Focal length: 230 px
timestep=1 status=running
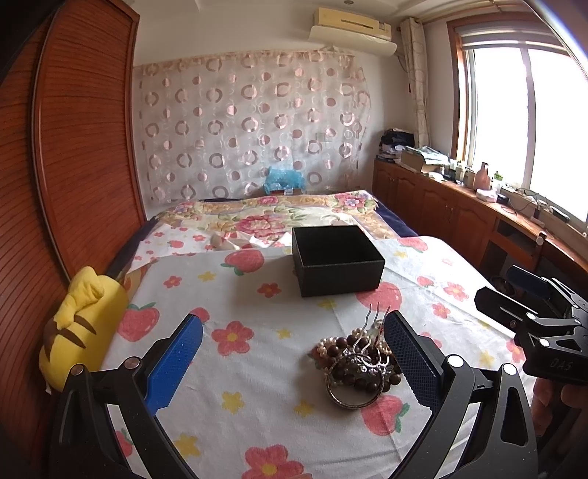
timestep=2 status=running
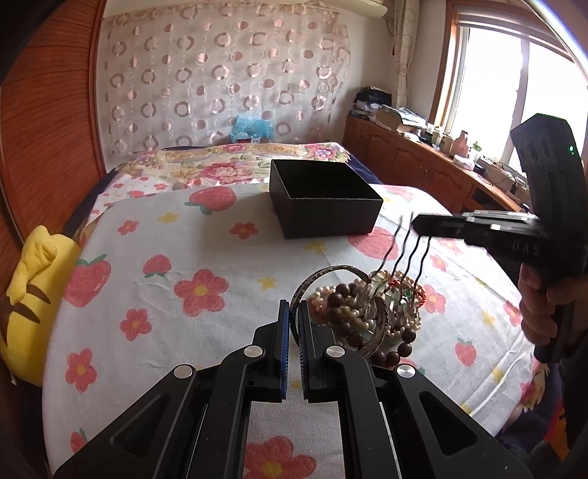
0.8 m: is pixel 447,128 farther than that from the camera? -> yes
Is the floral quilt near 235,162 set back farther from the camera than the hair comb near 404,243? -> yes
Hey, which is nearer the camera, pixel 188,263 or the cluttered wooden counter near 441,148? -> pixel 188,263
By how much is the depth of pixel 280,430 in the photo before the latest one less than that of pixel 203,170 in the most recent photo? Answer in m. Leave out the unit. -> 0.87
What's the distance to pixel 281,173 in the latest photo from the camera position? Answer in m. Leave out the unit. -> 0.34
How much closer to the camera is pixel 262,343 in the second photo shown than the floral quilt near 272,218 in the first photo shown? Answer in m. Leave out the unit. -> 1.20
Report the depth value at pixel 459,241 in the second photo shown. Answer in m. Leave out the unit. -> 0.34
